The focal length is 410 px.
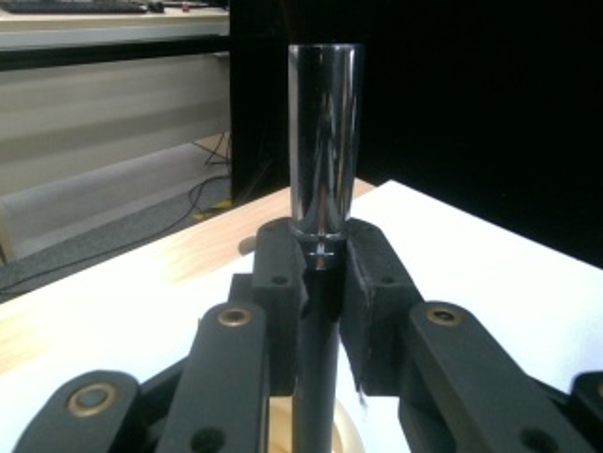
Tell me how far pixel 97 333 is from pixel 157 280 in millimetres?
96

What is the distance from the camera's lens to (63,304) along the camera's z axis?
35.9 cm

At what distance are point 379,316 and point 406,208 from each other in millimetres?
483

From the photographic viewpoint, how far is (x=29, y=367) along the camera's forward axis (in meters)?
0.278

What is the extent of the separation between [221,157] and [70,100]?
0.865 metres

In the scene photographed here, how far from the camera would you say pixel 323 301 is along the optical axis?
0.093 meters

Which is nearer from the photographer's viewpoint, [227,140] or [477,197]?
[477,197]

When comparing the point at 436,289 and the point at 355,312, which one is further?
the point at 436,289

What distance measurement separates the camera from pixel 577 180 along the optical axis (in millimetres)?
856

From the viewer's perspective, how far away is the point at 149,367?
0.957 ft

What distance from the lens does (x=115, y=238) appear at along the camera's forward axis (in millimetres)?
1546

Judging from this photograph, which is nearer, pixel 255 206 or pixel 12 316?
pixel 12 316

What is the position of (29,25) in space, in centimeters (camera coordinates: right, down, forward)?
(-72.6, -53.6, 104.0)

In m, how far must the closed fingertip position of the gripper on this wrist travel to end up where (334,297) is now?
0.023

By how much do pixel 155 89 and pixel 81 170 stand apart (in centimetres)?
39.6

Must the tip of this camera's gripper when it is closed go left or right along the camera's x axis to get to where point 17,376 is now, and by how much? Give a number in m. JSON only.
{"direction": "left", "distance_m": 0.200}

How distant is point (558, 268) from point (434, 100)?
678 mm

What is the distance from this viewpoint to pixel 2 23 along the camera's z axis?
0.997 metres

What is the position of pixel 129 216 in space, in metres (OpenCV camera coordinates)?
(-0.731, -0.044, 1.688)

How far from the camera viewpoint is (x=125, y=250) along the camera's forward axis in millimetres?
1492

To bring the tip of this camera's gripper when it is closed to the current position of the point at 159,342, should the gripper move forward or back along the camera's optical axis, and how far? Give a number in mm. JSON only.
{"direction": "forward", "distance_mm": 198}

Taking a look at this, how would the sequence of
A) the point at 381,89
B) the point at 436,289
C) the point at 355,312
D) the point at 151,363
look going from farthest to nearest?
the point at 381,89 → the point at 436,289 → the point at 151,363 → the point at 355,312

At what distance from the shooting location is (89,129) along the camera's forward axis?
133.9 centimetres

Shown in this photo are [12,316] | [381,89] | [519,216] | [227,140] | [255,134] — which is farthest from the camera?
[227,140]

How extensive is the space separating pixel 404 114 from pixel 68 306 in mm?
980

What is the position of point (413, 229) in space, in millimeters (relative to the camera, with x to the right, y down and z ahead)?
(134, 3, 502)

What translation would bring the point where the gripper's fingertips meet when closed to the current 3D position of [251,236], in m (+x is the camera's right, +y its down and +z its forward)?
(-0.063, 0.005, 0.371)
